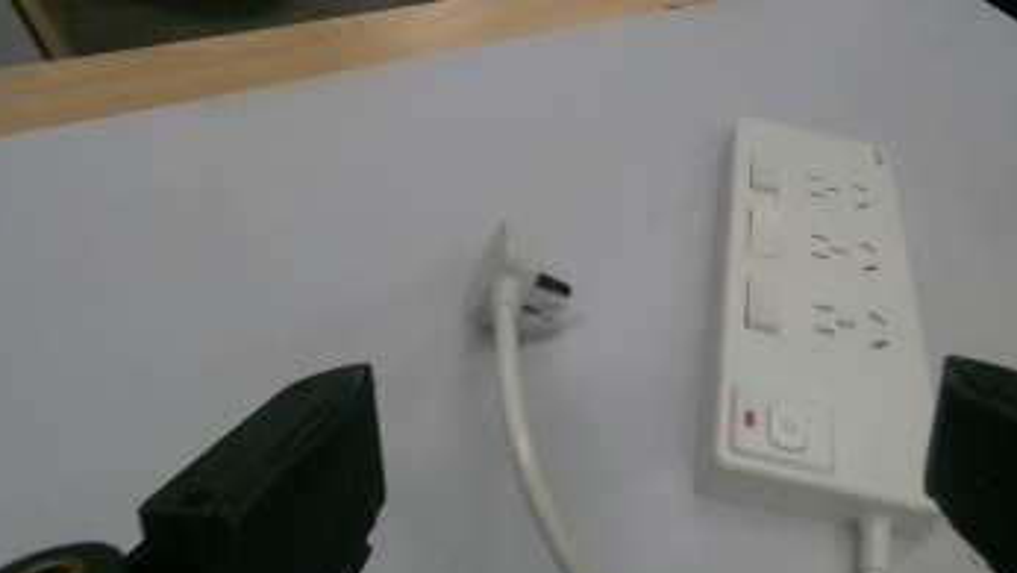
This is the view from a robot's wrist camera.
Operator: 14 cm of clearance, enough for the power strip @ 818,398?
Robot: yes
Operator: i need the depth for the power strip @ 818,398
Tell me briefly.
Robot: About 23.9 cm from the camera.
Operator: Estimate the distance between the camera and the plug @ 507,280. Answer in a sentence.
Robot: It's about 23.8 cm away.
